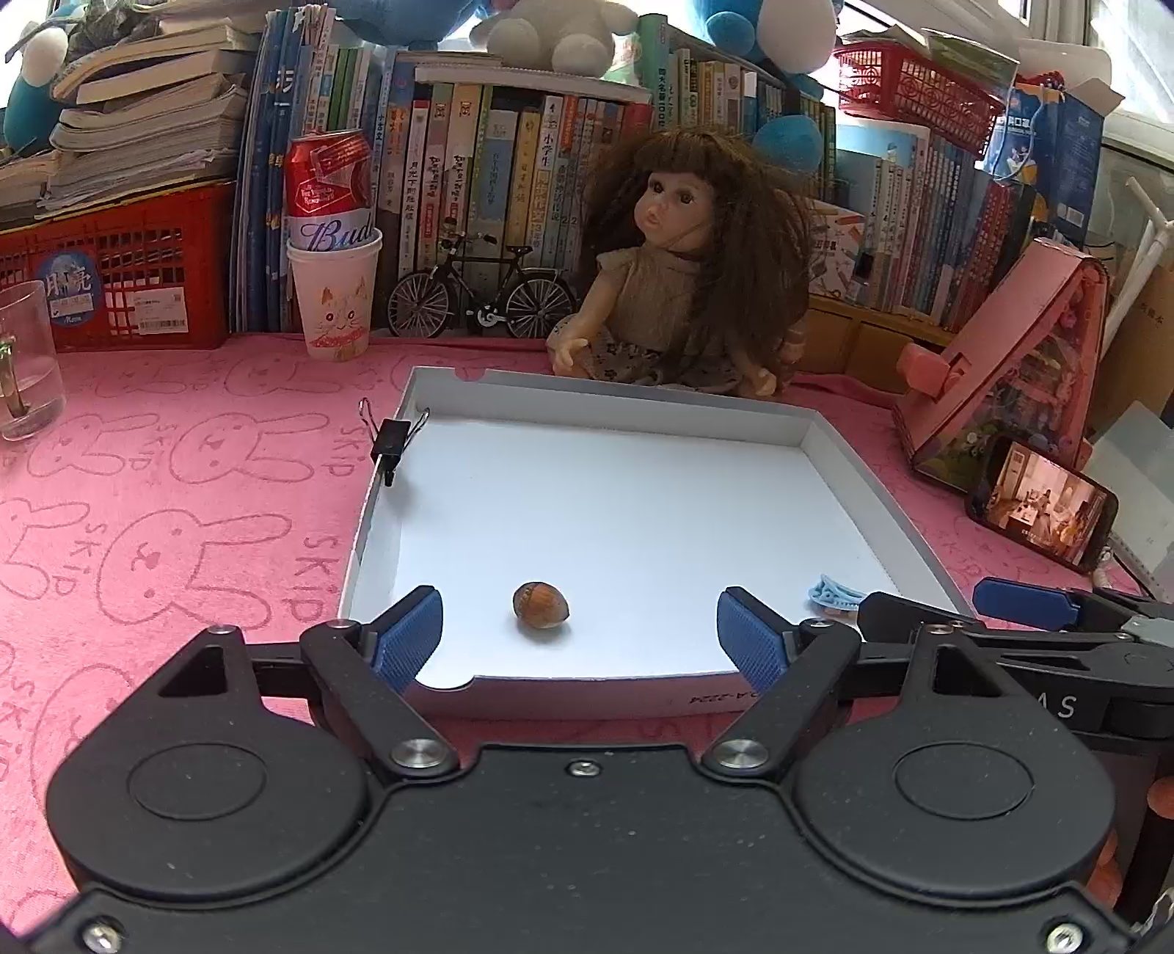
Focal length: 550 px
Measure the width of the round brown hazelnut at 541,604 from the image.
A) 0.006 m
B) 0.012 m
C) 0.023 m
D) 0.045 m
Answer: C) 0.023 m
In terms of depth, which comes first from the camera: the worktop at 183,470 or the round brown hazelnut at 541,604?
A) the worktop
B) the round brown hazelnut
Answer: B) the round brown hazelnut
